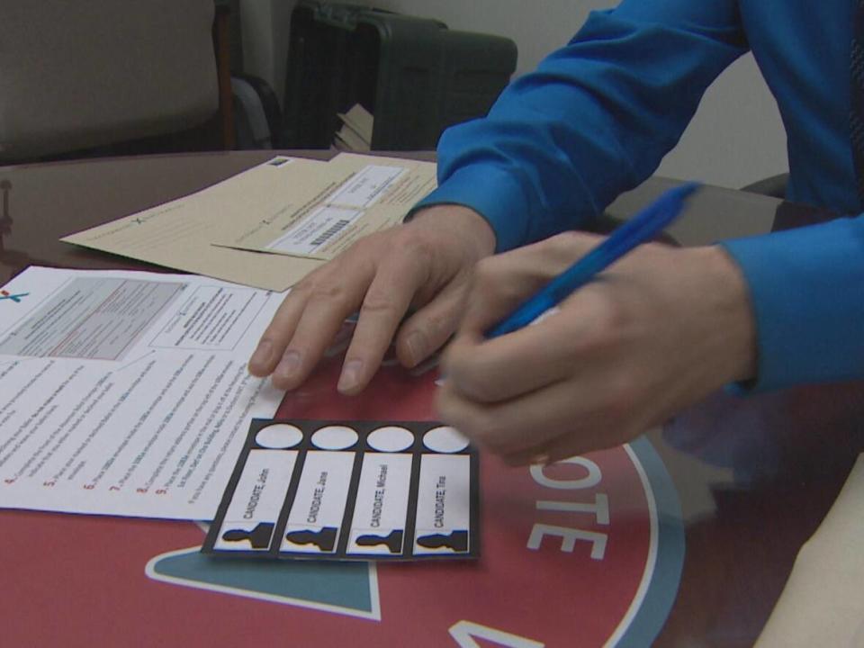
Input: How wide does the blue pen at x=599, y=257 measure, in centimeters?
Output: 0.9 cm
Input: Camera distance of the blue pen at x=599, y=257?
(A) 191.7 cm (B) 48.6 cm (C) 96.5 cm (D) 24.4 cm
Output: B
